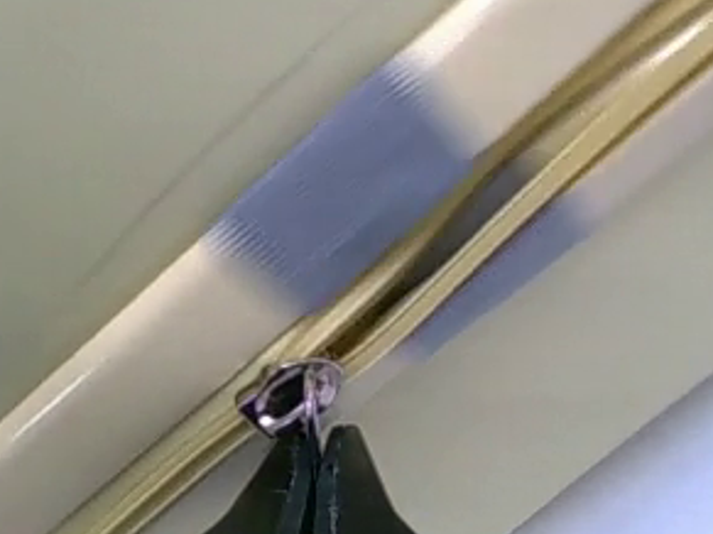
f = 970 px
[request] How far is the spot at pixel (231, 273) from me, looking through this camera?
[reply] 0.139 metres, roughly.
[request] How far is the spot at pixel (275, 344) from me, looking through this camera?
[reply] 0.146 metres, roughly.
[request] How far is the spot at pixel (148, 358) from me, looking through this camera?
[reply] 0.142 metres, roughly.
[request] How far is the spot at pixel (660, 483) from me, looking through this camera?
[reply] 0.218 metres, roughly.
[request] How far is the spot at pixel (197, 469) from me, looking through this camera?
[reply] 0.146 metres, roughly.
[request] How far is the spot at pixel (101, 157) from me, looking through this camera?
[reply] 0.134 metres, roughly.
